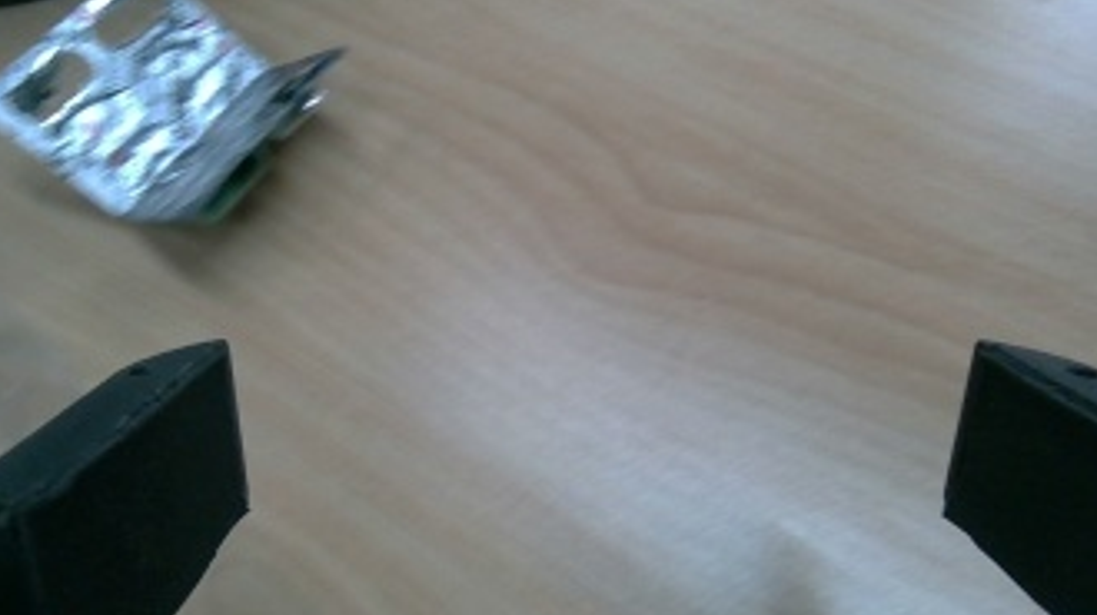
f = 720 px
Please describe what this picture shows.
The picture shows a crumpled piece of silver foil packaging on a light wood-grain surface, with two black gripper fingers at the lower left and right edges.
I'm about to grab the crumpled foil blister pack near (161,94). How wide is it in m? Return JSON.
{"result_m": 0.061}
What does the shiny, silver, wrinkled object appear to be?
A crumpled foil blister pack
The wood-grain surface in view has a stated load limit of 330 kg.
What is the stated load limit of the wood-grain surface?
330 kg
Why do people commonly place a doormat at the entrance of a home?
A doormat allows people to wipe dirt and moisture from their shoes before entering.
